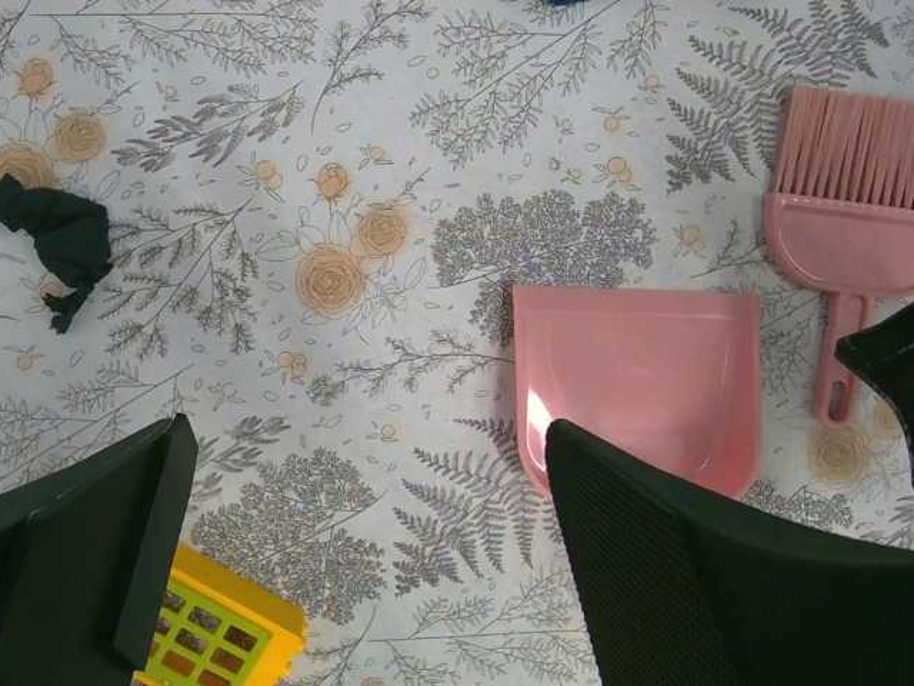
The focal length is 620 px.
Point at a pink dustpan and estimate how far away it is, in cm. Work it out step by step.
Location: (634, 358)
Endpoints: (517, 388), (758, 395)
Span in the image = √((758 - 517)² + (395 - 388)²) = 241 px
Real span ≈ 13.7 cm
Distance = focal length · real span / span in the image = 620 · 13.7 / 241 = 35.2 cm
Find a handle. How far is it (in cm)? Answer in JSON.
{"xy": [849, 315], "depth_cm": 36.5}
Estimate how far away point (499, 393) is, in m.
0.361
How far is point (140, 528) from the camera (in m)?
0.116
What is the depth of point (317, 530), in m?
0.361
